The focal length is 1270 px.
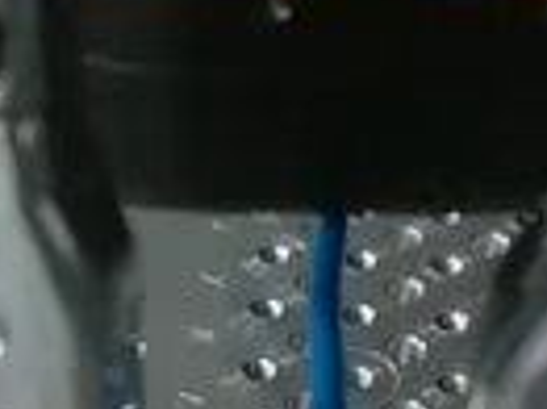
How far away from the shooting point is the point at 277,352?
264 mm

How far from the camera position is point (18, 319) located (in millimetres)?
54

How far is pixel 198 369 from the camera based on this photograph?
0.26 meters

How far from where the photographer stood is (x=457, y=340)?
0.881ft

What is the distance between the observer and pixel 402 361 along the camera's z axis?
0.865ft

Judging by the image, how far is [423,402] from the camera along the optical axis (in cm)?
25.3

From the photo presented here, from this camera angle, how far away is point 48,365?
0.182ft

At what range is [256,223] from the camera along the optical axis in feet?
0.99

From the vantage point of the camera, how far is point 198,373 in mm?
259
